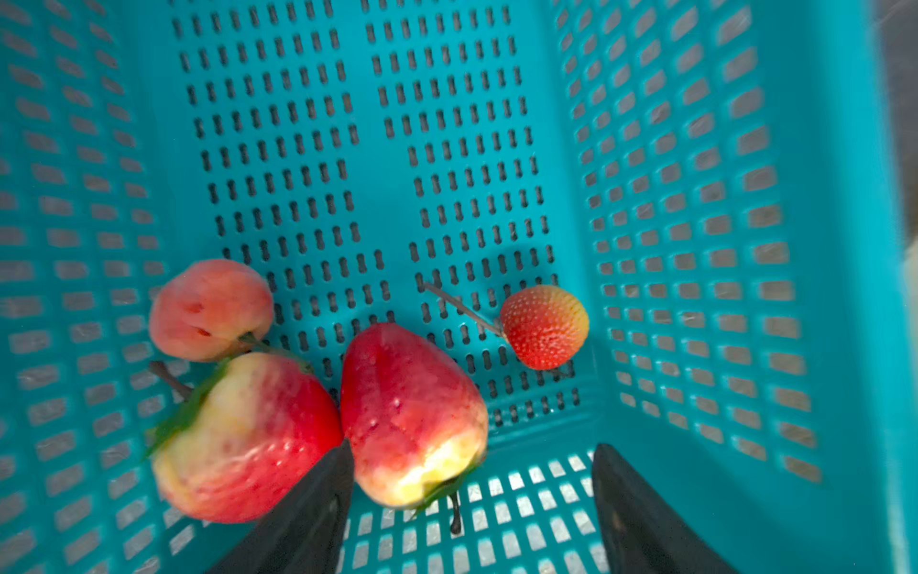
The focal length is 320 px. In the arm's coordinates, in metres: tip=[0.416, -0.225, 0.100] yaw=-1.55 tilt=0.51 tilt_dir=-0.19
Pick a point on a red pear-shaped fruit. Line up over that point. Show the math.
Red pear-shaped fruit: pixel (412, 413)
Going straight down, the gripper lands at: (452, 425)
Gap right in the image ≈ -0.015 m
Gap up in the image ≈ 0.005 m
Image right, in the arm's axes = (cos(yaw), sin(yaw)) = (cos(-1.55), sin(-1.55)) = (0.021, -1.000)
Image up, in the arm's axes = (-sin(yaw), cos(yaw)) = (1.000, 0.021)
Move = gap right · image right + gap up · image up = -0.015 · (0.021, -1.000) + 0.005 · (1.000, 0.021) = (0.005, 0.015) m
Target = tip + move = (0.416, -0.225) + (0.005, 0.015) = (0.421, -0.210) m
Length of the move = √(0.005² + 0.015²) = 0.016 m
Lined up to begin with (within 0.02 m)? 0.016 < 0.02, so yes
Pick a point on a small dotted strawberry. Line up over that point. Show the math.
Small dotted strawberry: pixel (544, 326)
Going straight down, the gripper lands at: (452, 425)
Gap right in the image ≈ 0.042 m
Gap up in the image ≈ 0.035 m
Image right, in the arm's axes = (cos(yaw), sin(yaw)) = (cos(-1.55), sin(-1.55)) = (0.021, -1.000)
Image up, in the arm's axes = (-sin(yaw), cos(yaw)) = (1.000, 0.021)
Move = gap right · image right + gap up · image up = 0.042 · (0.021, -1.000) + 0.035 · (1.000, 0.021) = (0.036, -0.041) m
Target = tip + move = (0.416, -0.225) + (0.036, -0.041) = (0.452, -0.266) m
Length of the move = √(0.036² + (-0.041)²) = 0.055 m
Lined up to begin with (within 0.02 m)? 0.055 ≥ 0.02, so no
